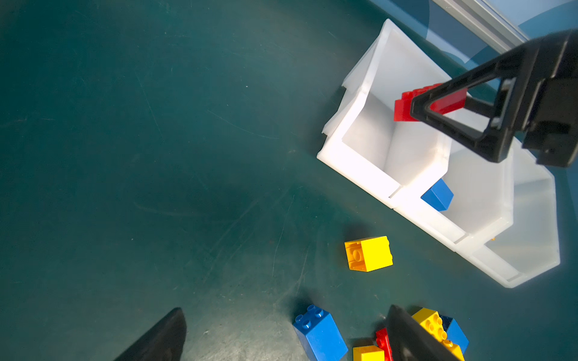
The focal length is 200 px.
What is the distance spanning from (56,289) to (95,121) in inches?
5.29

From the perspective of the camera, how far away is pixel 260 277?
0.678 feet

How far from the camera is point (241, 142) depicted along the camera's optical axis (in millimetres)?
230

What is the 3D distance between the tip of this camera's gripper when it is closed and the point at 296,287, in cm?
13.3

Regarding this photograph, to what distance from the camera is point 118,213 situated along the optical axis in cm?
17.7

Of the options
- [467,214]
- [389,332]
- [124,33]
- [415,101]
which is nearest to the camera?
[389,332]

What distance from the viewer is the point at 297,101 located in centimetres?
26.9

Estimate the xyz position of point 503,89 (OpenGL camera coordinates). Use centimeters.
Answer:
(15.1, 6.4, -14.0)

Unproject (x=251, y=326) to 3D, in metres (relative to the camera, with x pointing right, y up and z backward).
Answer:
(-0.034, -0.126, -0.195)

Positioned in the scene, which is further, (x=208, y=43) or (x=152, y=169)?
(x=208, y=43)

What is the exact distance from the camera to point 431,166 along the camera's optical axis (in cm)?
22.4

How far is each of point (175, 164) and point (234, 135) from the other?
0.068 metres

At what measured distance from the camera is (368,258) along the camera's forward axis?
223mm

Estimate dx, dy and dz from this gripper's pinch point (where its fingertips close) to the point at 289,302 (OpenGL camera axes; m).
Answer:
(0.003, -0.063, -0.117)

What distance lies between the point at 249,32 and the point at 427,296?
16.13 inches

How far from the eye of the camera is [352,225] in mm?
258

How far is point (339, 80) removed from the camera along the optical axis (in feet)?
0.996

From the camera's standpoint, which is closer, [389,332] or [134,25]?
[389,332]

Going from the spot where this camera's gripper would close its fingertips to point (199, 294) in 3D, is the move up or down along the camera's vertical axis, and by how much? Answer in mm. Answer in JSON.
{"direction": "down", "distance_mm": 42}

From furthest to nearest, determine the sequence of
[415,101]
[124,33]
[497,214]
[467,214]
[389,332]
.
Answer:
[467,214]
[497,214]
[124,33]
[415,101]
[389,332]

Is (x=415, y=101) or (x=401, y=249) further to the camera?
(x=401, y=249)

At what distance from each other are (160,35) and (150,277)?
0.776 ft

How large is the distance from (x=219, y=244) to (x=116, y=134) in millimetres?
137

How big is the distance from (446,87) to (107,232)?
1.058 feet

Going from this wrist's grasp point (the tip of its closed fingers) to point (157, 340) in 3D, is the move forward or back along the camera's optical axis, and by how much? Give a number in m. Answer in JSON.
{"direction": "back", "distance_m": 0.023}

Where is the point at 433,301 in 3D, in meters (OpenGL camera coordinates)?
(0.203, -0.147, -0.278)

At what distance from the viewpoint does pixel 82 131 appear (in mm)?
181
